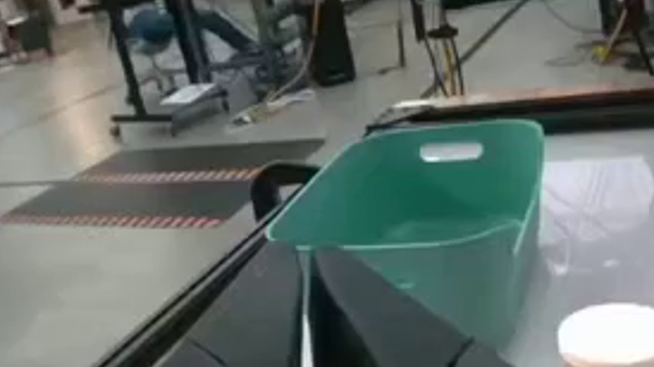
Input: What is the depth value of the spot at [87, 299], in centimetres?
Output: 244.6 centimetres
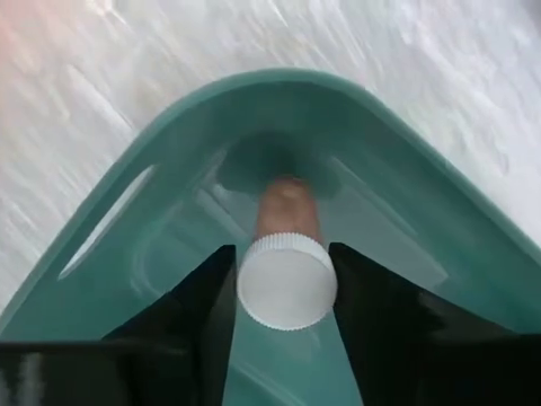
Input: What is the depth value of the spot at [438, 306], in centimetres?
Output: 7.2 centimetres
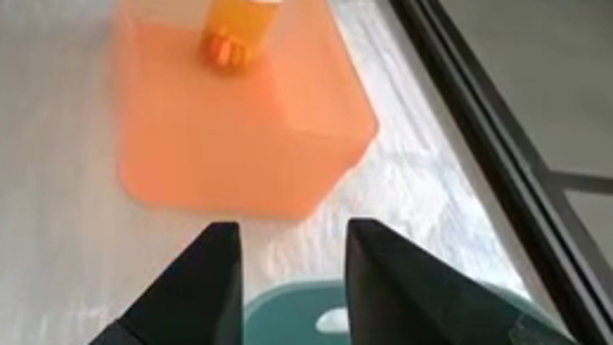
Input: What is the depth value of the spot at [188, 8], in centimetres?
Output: 49.9 centimetres
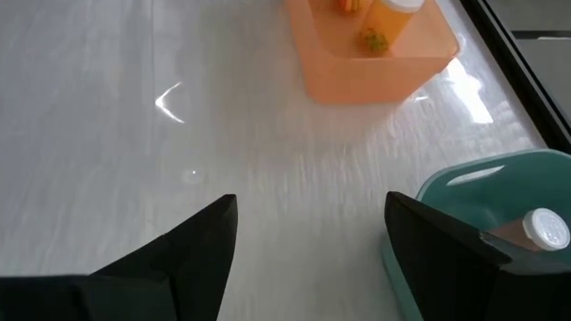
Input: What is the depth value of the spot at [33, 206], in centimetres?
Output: 20.9 centimetres
